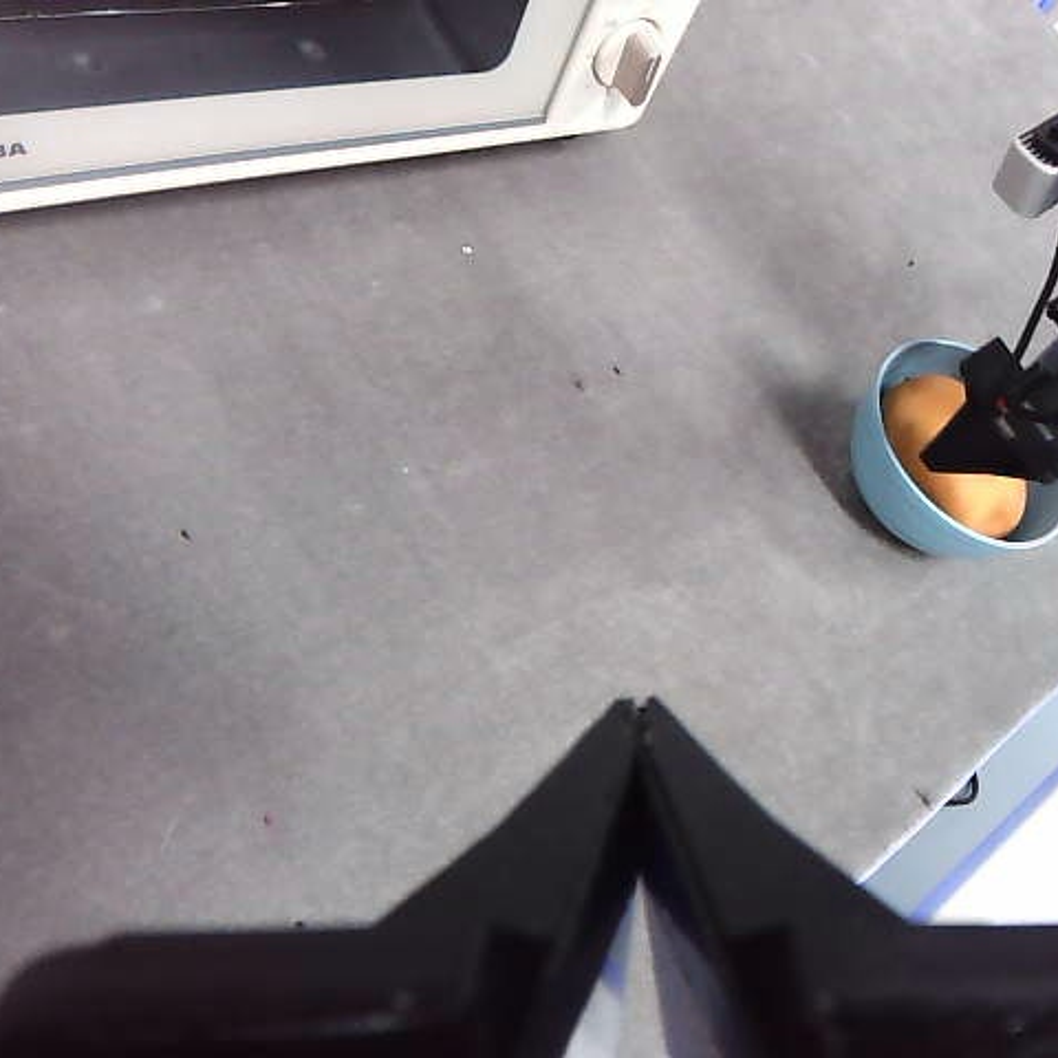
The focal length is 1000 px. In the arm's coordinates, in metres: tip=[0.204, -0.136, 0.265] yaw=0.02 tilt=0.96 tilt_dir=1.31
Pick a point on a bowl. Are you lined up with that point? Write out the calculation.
Bowl: at (898, 497)
Going straight down, the gripper lands at: (356, 1011)
Offset right in the picture ~ 0.216 m
Offset up in the picture ~ 0.224 m
Picture right, in the arm's axes = (cos(yaw), sin(yaw)) = (cos(0.02), sin(0.02)) = (1.000, 0.020)
Picture up, in the arm's axes = (-sin(yaw), cos(yaw)) = (-0.020, 1.000)
Move = offset right * picture right + offset up * picture up = 0.216 * (1.000, 0.020) + 0.224 * (-0.020, 1.000) = (0.212, 0.228) m
Goal = tip + move = (0.204, -0.136) + (0.212, 0.228) = (0.416, 0.092) m
Length of the move = sqrt(0.212**2 + 0.228**2) = 0.311 m
Lined up (within 0.02 m)? 0.311 >= 0.02, so no
